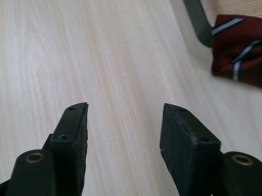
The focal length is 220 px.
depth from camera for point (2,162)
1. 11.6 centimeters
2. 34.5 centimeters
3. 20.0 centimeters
3. 20.0 centimeters
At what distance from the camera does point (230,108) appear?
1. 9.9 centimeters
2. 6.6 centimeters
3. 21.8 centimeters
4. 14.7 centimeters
3. 21.8 centimeters
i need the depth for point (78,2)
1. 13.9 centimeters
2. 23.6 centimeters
2. 23.6 centimeters
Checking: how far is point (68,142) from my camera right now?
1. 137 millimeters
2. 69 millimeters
2. 69 millimeters
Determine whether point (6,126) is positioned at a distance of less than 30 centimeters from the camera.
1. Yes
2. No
1. Yes
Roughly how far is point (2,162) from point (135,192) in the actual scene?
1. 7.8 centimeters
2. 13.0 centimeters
2. 13.0 centimeters
